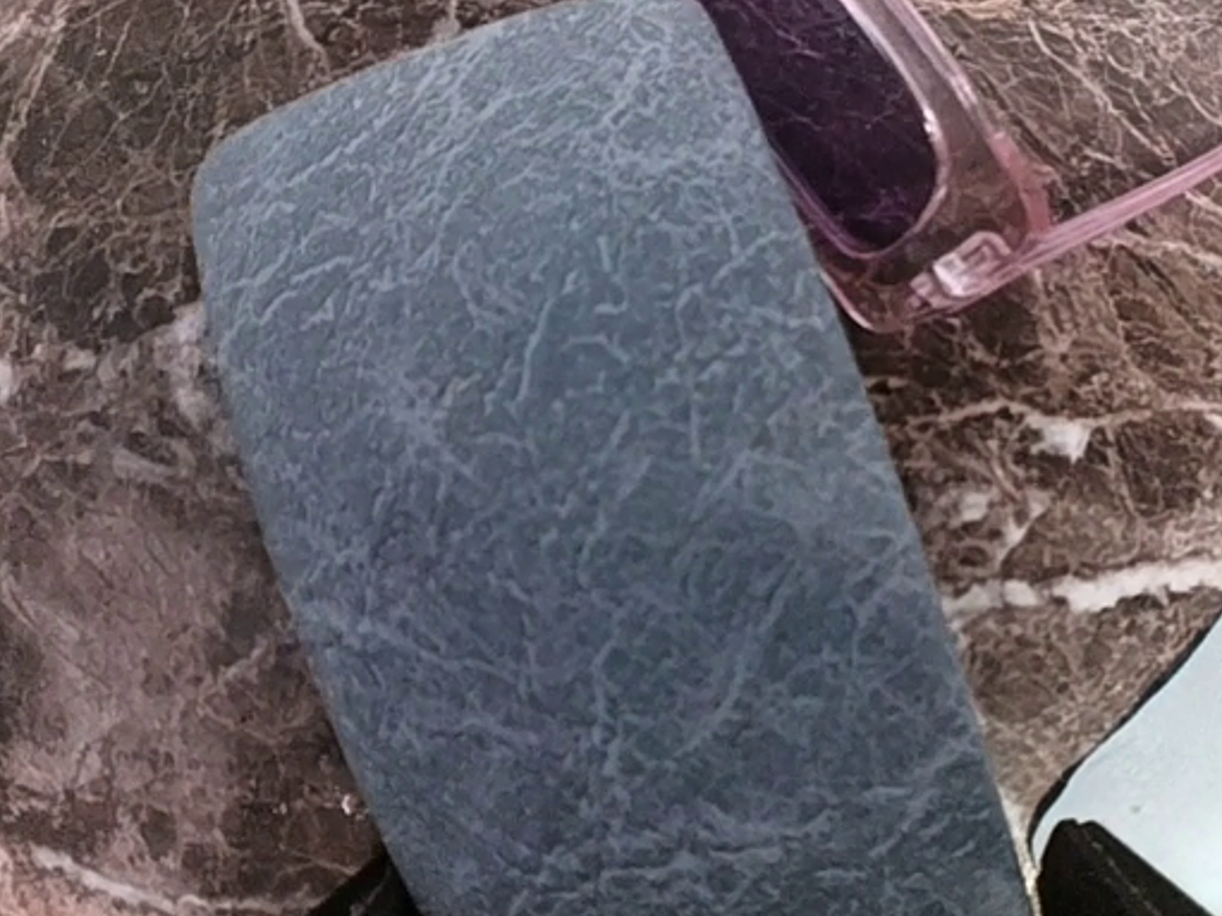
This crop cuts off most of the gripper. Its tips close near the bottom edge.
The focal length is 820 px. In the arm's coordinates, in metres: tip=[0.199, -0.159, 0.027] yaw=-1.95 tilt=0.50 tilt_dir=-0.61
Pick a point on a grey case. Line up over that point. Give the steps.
Grey case: pixel (589, 529)
Spot straight below the gripper: (750, 883)
Gap right in the image: about -0.017 m
Gap up in the image: about 0.046 m
Image right, in the arm's axes = (cos(yaw), sin(yaw)) = (cos(-1.95), sin(-1.95)) = (-0.370, -0.929)
Image up, in the arm's axes = (-sin(yaw), cos(yaw)) = (0.929, -0.370)
Move = gap right * image right + gap up * image up = -0.017 * (-0.370, -0.929) + 0.046 * (0.929, -0.370) = (0.049, -0.001) m
New position = tip + move = (0.199, -0.159) + (0.049, -0.001) = (0.248, -0.160) m
Distance to move = sqrt(0.049^2 + (-0.001)^2) = 0.049 m
Already lined up (within 0.02 m)? 0.049 >= 0.02, so no
